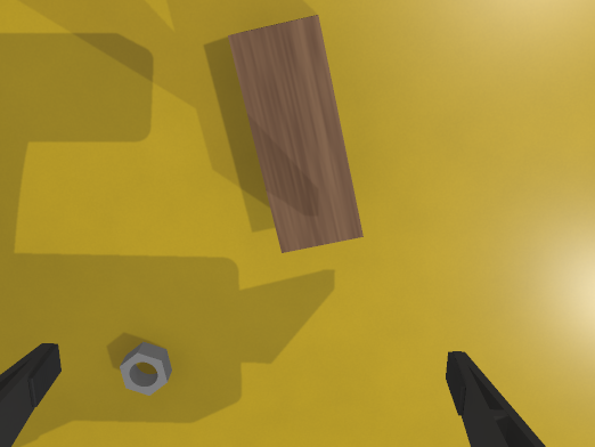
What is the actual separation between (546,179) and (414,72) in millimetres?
60

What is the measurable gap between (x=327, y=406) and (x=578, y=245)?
0.368 feet

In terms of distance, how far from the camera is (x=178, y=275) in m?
0.23

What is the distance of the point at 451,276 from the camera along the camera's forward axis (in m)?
0.23

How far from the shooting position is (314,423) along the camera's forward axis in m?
0.25

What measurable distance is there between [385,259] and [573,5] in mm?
104

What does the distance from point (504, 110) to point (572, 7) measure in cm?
3.8

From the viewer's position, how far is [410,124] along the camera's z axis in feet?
0.69

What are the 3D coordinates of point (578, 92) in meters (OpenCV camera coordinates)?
(0.093, -0.043, 0.204)

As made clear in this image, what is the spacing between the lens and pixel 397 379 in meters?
0.24

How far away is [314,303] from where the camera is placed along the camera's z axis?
232 mm

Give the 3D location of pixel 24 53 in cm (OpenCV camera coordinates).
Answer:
(-9.0, -5.6, 20.6)

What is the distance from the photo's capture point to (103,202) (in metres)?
0.22

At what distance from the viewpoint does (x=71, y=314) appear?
0.774 ft
